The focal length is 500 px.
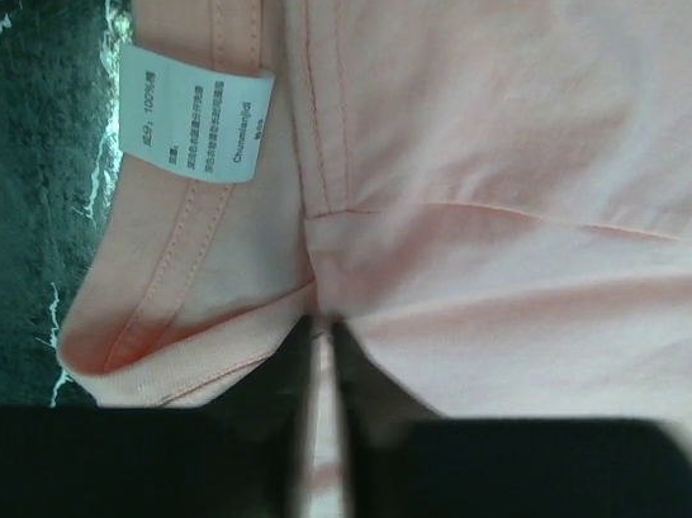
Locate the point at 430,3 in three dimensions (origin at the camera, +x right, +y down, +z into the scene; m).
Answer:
(0.018, -0.054, 0.106)

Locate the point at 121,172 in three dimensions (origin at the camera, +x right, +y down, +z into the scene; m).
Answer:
(-0.057, -0.022, 0.122)

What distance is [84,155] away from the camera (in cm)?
11.9

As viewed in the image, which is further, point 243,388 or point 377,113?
point 377,113

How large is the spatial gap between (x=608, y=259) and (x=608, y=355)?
0.036 m

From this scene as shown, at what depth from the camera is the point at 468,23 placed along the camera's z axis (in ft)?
0.354

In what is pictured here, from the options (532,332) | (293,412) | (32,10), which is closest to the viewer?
(293,412)

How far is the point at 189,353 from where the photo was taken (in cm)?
14.0

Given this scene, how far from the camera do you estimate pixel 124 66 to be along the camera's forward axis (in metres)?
0.108

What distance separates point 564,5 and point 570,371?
10.6cm

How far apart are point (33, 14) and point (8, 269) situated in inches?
2.67

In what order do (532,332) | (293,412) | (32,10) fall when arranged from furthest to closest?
(532,332) → (32,10) → (293,412)

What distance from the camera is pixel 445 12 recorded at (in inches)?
4.20

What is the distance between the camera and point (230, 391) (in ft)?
0.286

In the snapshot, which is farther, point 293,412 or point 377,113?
point 377,113

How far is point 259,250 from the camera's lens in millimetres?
128

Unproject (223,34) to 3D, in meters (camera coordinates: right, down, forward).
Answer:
(-0.026, -0.048, 0.104)

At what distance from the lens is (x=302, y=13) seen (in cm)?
10.3

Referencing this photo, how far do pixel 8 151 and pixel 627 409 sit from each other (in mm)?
203

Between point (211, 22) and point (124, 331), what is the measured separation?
85mm

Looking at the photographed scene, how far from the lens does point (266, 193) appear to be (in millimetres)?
123

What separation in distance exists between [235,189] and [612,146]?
9.5 cm

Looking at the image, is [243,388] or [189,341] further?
[189,341]
